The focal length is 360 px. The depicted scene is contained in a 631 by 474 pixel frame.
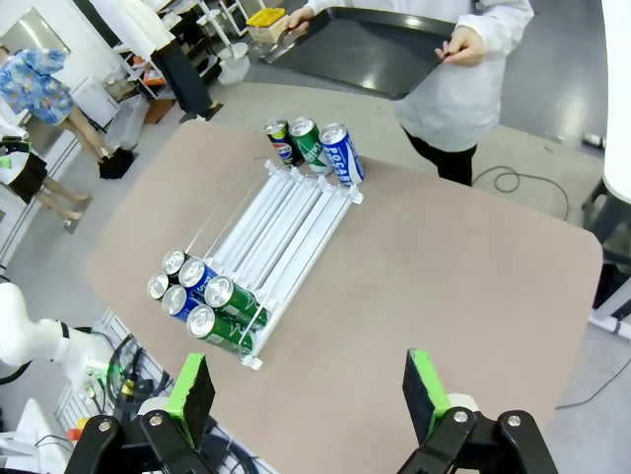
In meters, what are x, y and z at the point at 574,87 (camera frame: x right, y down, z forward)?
(1.570, -0.974, 1.631)

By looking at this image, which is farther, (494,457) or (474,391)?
(474,391)

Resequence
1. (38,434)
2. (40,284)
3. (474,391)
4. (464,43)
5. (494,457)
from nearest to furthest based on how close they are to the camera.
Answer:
1. (494,457)
2. (474,391)
3. (464,43)
4. (38,434)
5. (40,284)

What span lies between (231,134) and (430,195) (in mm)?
584

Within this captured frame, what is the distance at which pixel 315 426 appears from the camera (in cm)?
52.3

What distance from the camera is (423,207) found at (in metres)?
0.633

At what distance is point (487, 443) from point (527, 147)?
6.275 feet

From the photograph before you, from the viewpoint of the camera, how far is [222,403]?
1.953ft

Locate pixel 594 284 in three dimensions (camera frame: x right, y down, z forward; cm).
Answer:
(44.9, 6.1, 45.7)

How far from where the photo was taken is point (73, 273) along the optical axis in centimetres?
240.1

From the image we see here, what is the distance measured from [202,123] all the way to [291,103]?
1456 mm

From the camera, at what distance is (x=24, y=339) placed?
0.617 metres

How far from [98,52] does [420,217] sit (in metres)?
4.182

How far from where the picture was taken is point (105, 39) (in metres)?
3.094

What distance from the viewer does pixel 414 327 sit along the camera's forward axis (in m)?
0.544

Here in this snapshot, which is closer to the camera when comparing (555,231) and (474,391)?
(474,391)

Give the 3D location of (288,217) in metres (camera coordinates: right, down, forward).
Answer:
(-0.058, -0.060, 0.725)

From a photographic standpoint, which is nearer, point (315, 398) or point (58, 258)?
point (315, 398)

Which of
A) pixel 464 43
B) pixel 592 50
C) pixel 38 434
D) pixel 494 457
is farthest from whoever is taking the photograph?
pixel 592 50

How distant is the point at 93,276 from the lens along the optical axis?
0.904 meters

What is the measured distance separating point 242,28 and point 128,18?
176.6 cm

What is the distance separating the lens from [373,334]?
0.563m

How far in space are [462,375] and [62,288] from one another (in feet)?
9.720
